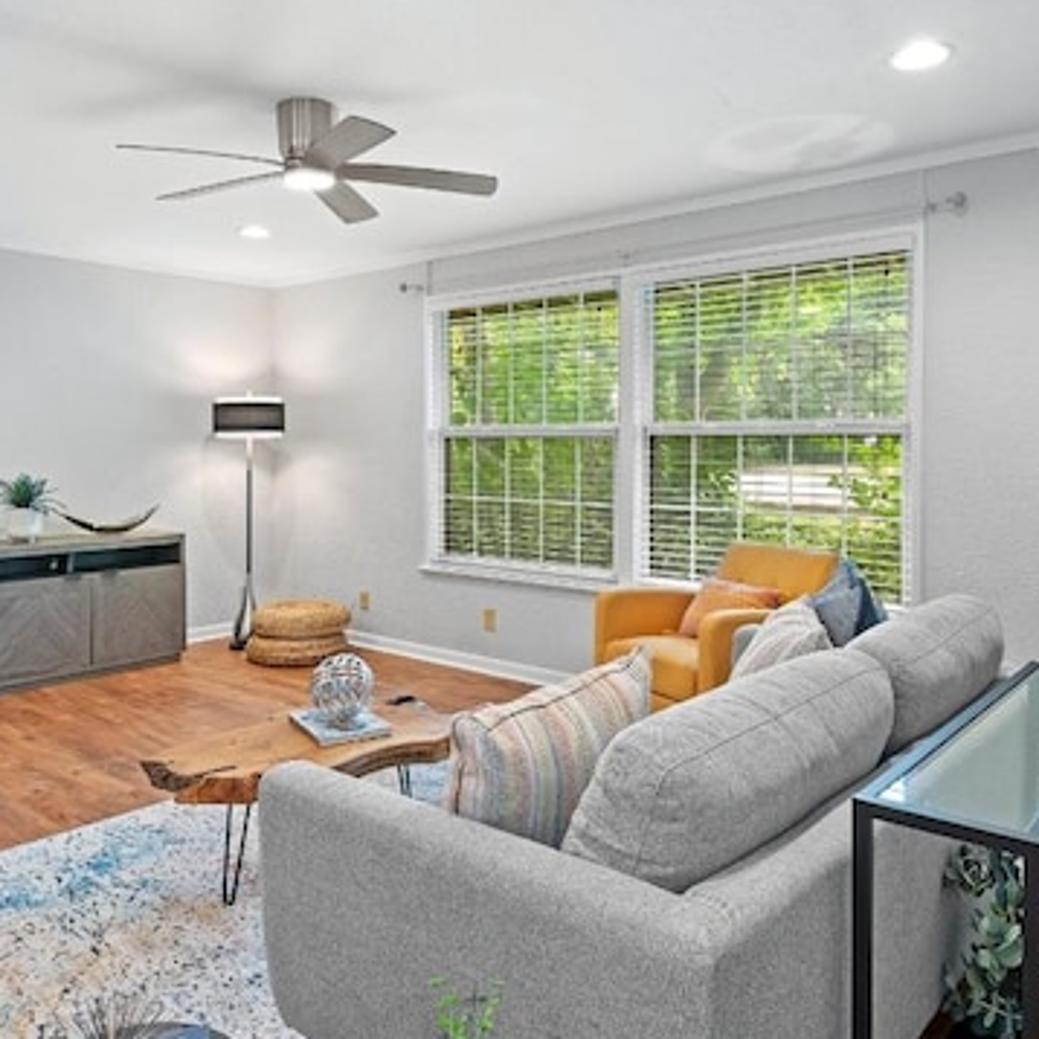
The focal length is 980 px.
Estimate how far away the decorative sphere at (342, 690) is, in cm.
302.7
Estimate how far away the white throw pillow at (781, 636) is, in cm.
233.4
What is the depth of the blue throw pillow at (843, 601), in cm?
262.9
